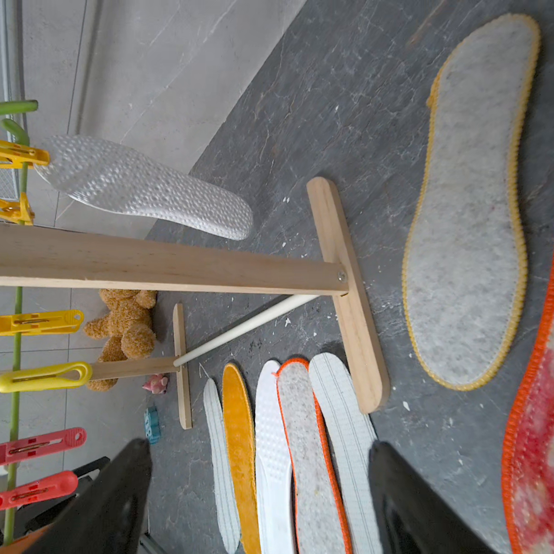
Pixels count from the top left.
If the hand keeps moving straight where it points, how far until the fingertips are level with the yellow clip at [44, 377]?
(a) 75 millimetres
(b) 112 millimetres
b

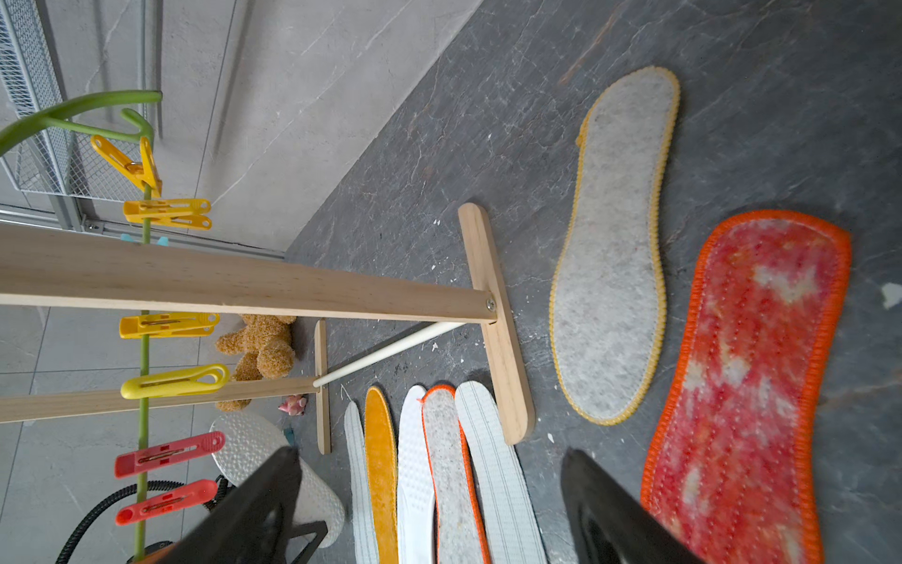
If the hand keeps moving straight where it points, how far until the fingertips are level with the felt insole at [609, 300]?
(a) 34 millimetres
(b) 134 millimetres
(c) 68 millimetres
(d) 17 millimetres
b

